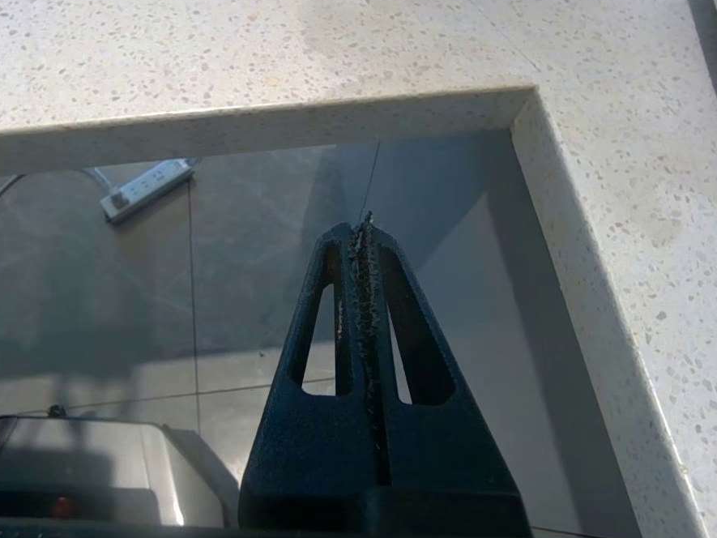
real distance the spot at pixel <503, 240> to the spot at pixel <134, 262>: 85.4 cm.
the spot at pixel <658, 499> vs the spot at pixel <619, 140> farther: The spot at pixel <619, 140>.
depth at the spot at pixel <662, 360>: 23.4 cm.
measured depth of the spot at pixel <610, 60>: 29.8 cm.
range the spot at pixel <661, 116> to the spot at pixel <610, 60>: 4.1 cm.
